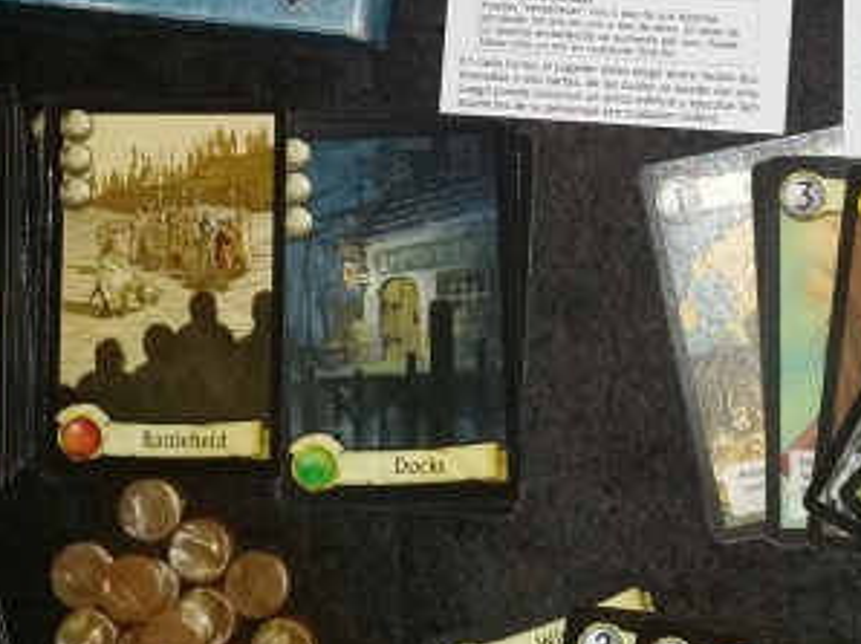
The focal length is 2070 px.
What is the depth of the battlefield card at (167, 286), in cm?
50.3
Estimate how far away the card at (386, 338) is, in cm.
50.1
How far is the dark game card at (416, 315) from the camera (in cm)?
50.1
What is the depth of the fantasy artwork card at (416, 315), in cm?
50.1
